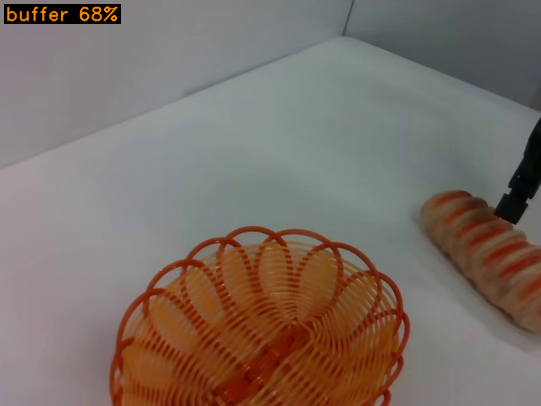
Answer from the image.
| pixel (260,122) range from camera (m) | 0.54 |
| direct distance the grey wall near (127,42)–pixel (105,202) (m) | 0.14 |
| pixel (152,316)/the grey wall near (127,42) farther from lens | grey wall near (127,42) |
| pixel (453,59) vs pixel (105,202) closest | pixel (105,202) |
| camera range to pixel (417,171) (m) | 0.52 |
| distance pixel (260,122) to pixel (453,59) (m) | 0.40 |
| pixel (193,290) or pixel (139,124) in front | pixel (193,290) |
